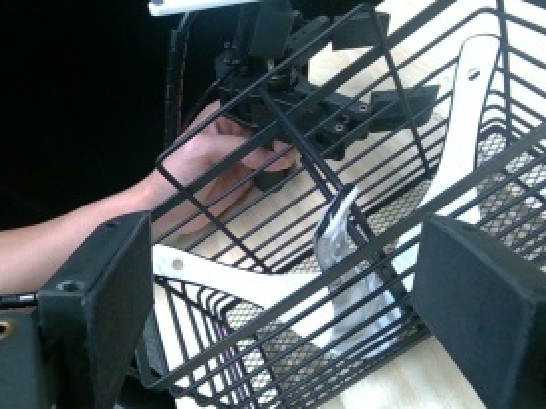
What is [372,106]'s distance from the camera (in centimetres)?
24.7

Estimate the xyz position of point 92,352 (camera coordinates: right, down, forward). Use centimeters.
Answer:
(-2.9, 2.3, 6.6)

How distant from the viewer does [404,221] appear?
0.141 m

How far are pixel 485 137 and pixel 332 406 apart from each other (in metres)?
0.178

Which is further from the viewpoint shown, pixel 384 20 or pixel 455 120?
pixel 384 20

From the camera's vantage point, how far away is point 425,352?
0.240 meters

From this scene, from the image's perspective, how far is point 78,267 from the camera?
0.072 metres

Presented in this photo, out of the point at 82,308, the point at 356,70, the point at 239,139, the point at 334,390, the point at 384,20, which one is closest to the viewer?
the point at 82,308

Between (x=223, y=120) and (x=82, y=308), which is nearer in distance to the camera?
(x=82, y=308)

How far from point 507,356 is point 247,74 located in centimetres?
21.4

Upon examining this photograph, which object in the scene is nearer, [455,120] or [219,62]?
[455,120]

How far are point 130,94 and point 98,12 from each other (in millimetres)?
207

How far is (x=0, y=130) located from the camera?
975 millimetres

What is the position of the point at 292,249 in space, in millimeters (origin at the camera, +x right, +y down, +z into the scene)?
(14, 32, 314)

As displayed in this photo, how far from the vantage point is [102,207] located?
1.021ft

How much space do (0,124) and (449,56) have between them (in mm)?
993

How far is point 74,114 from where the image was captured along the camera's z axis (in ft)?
3.339

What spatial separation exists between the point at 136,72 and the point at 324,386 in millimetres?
940

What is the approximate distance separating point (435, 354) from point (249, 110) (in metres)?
0.172

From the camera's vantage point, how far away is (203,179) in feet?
0.649

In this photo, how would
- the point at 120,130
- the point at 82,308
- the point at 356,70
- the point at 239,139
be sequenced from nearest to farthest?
the point at 82,308 → the point at 356,70 → the point at 239,139 → the point at 120,130

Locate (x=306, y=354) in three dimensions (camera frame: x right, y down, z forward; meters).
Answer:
(0.020, 0.090, 0.260)

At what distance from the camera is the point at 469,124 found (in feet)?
0.666
